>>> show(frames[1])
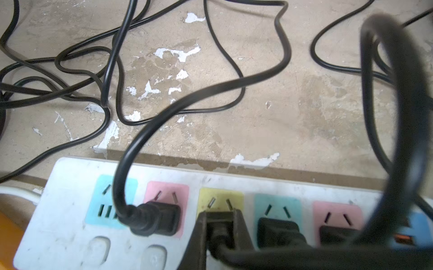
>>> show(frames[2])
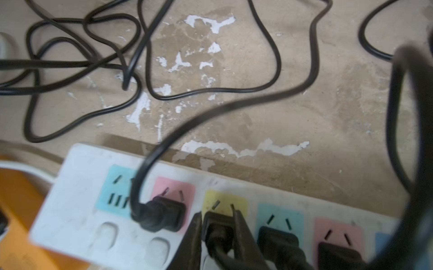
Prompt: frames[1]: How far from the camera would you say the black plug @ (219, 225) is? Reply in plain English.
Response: From the look of it, the black plug @ (219, 225) is 8.2 cm from the camera.

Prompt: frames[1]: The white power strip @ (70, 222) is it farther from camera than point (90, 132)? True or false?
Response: false

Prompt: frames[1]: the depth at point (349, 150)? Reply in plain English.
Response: From the lens, point (349, 150) is about 15.2 cm away.

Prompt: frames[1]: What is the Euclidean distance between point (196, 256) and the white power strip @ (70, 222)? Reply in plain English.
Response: Measured in 3D, the distance from point (196, 256) to the white power strip @ (70, 222) is 11.3 cm.

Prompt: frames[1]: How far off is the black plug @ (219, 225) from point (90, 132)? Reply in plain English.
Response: The distance of point (90, 132) from the black plug @ (219, 225) is about 17.7 cm.

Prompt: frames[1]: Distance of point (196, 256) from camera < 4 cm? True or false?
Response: false

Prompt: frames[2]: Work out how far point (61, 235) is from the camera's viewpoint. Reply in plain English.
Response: In camera coordinates, point (61, 235) has a depth of 11.5 cm.

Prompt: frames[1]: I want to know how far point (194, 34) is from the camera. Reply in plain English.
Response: Measured from the camera, point (194, 34) is 21.4 cm away.

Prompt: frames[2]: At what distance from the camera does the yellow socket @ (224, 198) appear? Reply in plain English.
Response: Looking through the camera, the yellow socket @ (224, 198) is about 11.6 cm away.

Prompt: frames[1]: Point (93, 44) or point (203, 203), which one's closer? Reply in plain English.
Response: Between point (203, 203) and point (93, 44), the one more in the foreground is point (203, 203).

